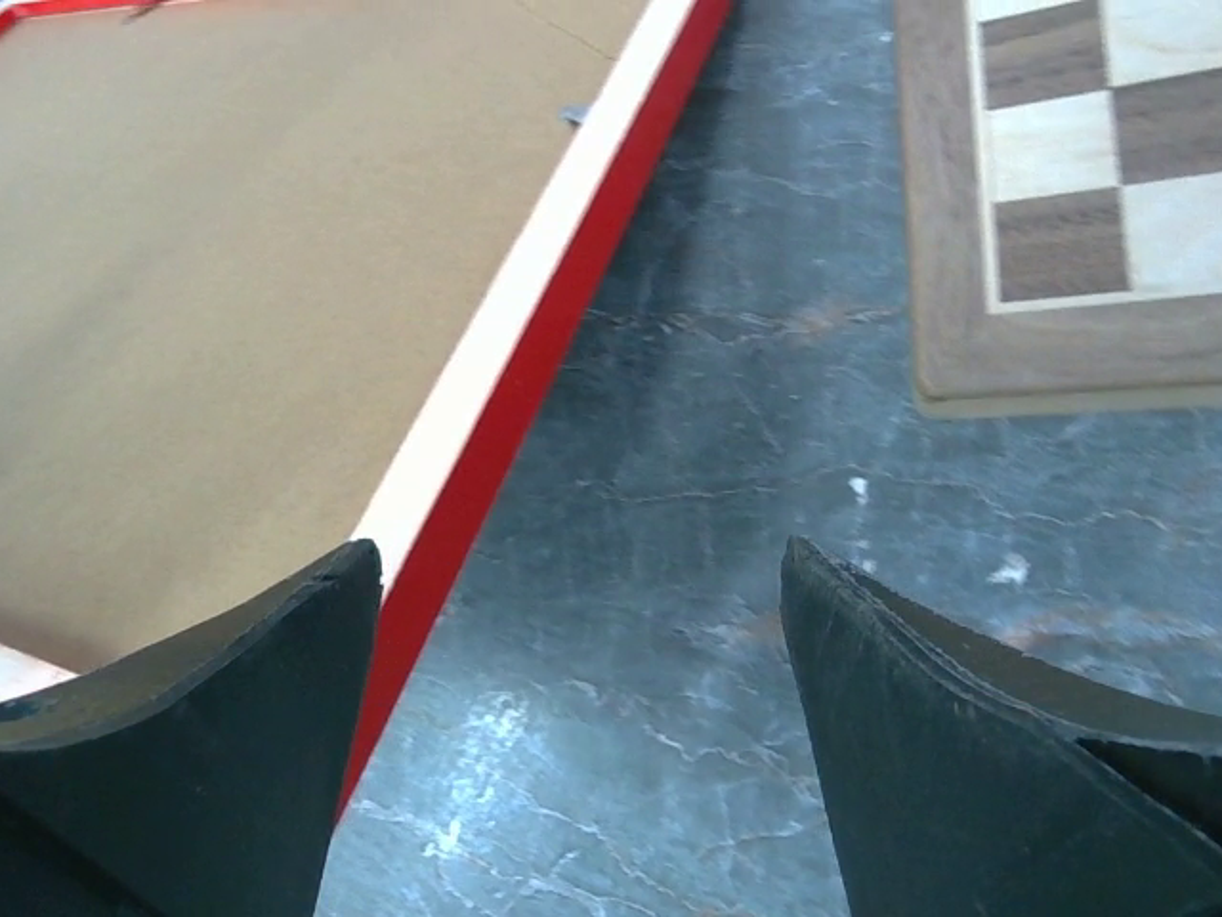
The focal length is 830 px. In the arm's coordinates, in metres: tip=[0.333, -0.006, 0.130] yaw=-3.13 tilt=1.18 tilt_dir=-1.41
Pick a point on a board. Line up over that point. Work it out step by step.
Board: pixel (1169, 176)
Going straight down, the gripper lands at: (719, 611)
Gap right in the picture ≈ 0.132 m
Gap up in the picture ≈ 0.105 m
Picture right, in the arm's axes = (cos(yaw), sin(yaw)) = (cos(-3.13), sin(-3.13)) = (-1.000, -0.012)
Picture up, in the arm's axes = (-sin(yaw), cos(yaw)) = (0.012, -1.000)
Move = gap right × picture right + gap up × picture up = 0.132 × (-1.000, -0.012) + 0.105 × (0.012, -1.000) = (-0.131, -0.107) m
Goal = tip + move = (0.333, -0.006) + (-0.131, -0.107) = (0.202, -0.113) m
Distance to move = √((-0.131)² + (-0.107)²) = 0.169 m
Lined up already (within 0.02 m)? 0.169 ≥ 0.02, so no
